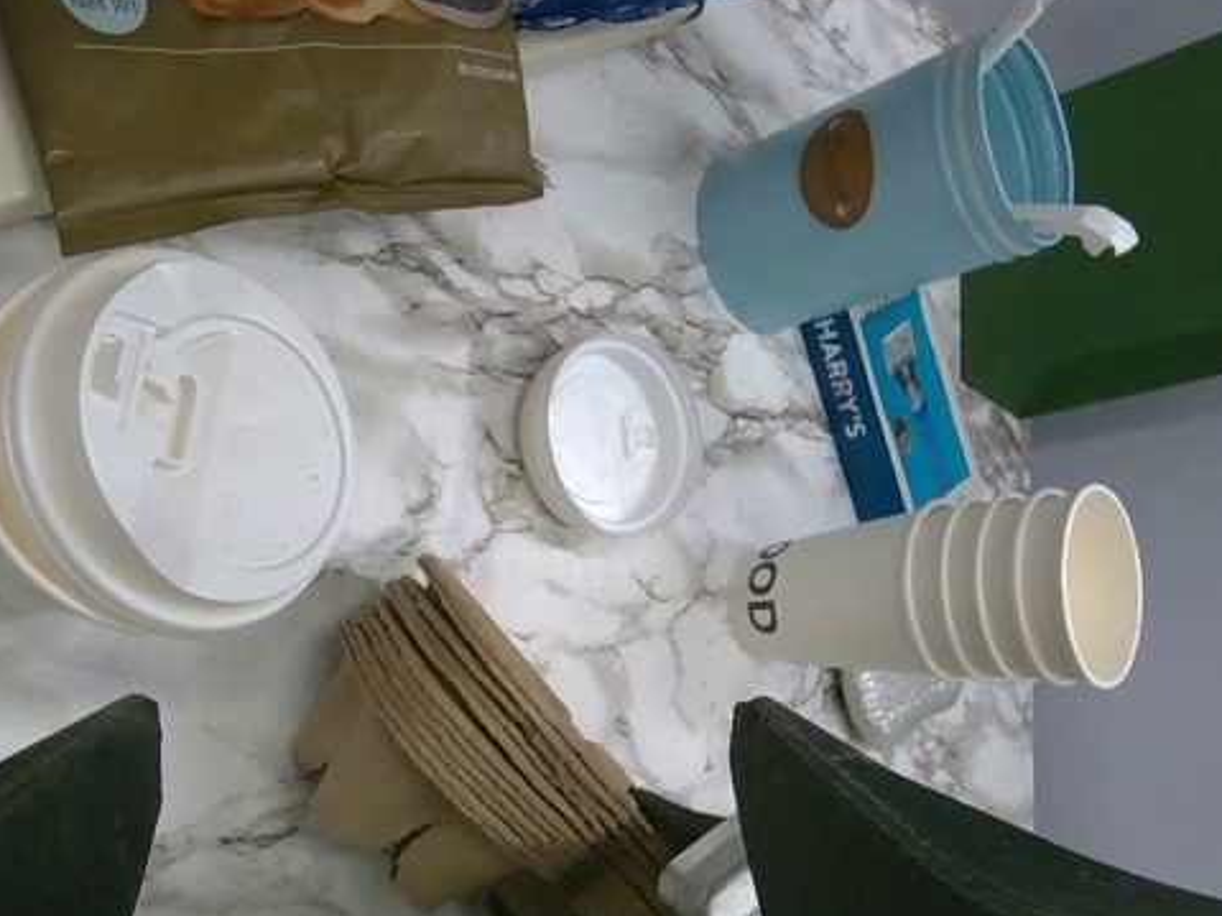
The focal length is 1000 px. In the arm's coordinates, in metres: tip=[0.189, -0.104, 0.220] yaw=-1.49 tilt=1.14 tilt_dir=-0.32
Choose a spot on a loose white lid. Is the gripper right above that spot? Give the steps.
Loose white lid: at (611, 435)
Spot straight below the gripper: (29, 714)
Offset right in the image: about 0.240 m
Offset up in the image: about 0.127 m
Image right, in the arm's axes = (cos(yaw), sin(yaw)) = (cos(-1.49), sin(-1.49)) = (0.081, -0.997)
Image up, in the arm's axes = (-sin(yaw), cos(yaw)) = (0.997, 0.081)
Move = offset right * image right + offset up * image up = 0.240 * (0.081, -0.997) + 0.127 * (0.997, 0.081) = (0.146, -0.229) m
New position = tip + move = (0.189, -0.104) + (0.146, -0.229) = (0.335, -0.333) m
Length of the move = sqrt(0.146^2 + (-0.229)^2) = 0.272 m
Lined up (within 0.02 m)? 0.272 >= 0.02, so no
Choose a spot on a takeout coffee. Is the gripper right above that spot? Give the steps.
Takeout coffee: at (151, 440)
Spot straight below the gripper: (29, 714)
Offset right in the image: about -0.014 m, after correcting for the viewing angle (in raw pixels, the point is right of the landing spot)
Offset up in the image: about 0.058 m
Image right, in the arm's axes = (cos(yaw), sin(yaw)) = (cos(-1.49), sin(-1.49)) = (0.081, -0.997)
Image up, in the arm's axes = (-sin(yaw), cos(yaw)) = (0.997, 0.081)
Move = offset right * image right + offset up * image up = -0.014 * (0.081, -0.997) + 0.058 * (0.997, 0.081) = (0.057, 0.019) m
New position = tip + move = (0.189, -0.104) + (0.057, 0.019) = (0.246, -0.085) m
Length of the move = sqrt(0.057^2 + 0.019^2) = 0.060 m
Lined up (within 0.02 m)? 0.060 >= 0.02, so no
